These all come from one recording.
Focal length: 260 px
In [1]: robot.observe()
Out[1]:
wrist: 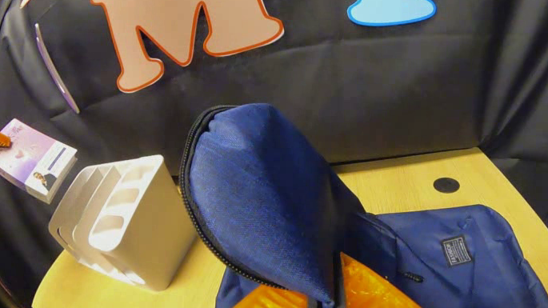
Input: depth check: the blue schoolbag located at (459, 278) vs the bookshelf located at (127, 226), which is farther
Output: the bookshelf
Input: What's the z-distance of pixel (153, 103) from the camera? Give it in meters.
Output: about 0.520 metres
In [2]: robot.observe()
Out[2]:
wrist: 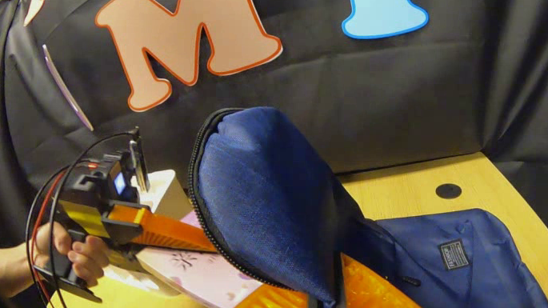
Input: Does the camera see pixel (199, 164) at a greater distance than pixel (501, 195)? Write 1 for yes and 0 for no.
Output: 0
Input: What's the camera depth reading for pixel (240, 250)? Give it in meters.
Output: about 0.101 metres
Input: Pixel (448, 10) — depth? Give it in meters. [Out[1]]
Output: about 0.311 metres
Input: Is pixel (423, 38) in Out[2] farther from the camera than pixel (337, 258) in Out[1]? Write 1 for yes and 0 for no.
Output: 1
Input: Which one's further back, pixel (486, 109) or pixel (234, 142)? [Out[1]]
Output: pixel (486, 109)
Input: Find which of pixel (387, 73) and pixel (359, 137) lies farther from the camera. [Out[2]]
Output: pixel (359, 137)
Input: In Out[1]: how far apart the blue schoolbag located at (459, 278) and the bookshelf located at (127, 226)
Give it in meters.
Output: about 0.465 metres
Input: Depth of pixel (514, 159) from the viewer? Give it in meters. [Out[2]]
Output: about 0.426 metres
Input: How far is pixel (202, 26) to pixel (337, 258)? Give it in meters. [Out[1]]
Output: about 0.458 metres
